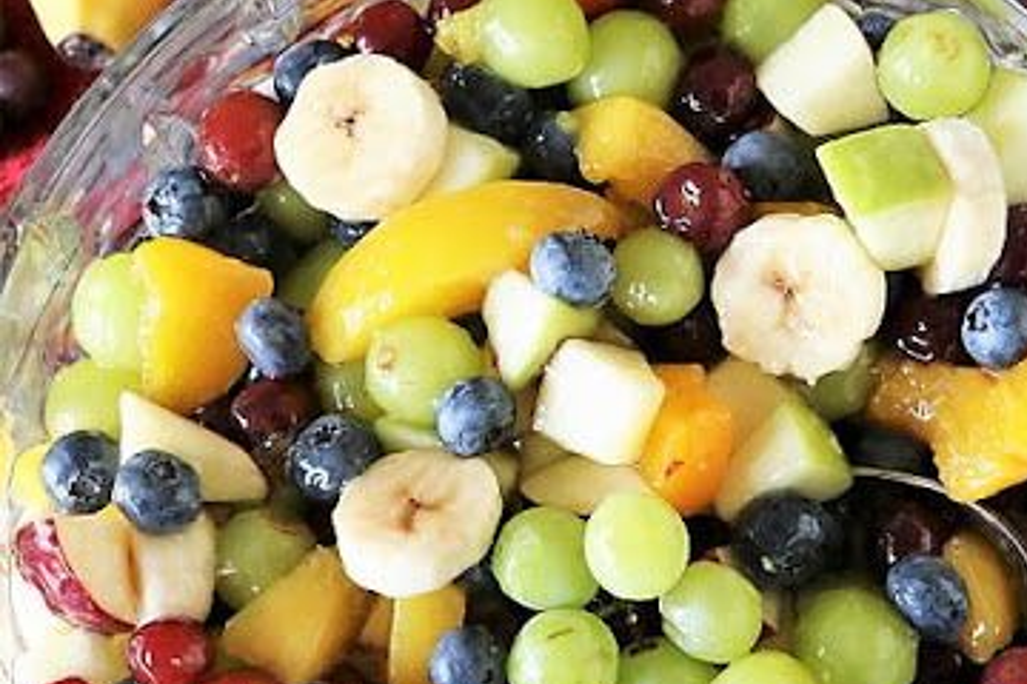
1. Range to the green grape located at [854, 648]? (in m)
~0.664 metres.
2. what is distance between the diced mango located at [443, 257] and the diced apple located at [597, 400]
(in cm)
~3.8 centimetres.
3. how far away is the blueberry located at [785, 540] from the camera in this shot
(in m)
~0.665 metres.
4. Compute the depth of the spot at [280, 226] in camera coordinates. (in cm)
~69.7 centimetres.
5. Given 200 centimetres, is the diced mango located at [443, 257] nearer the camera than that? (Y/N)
Y.
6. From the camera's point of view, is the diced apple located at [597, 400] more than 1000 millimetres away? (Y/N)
N.
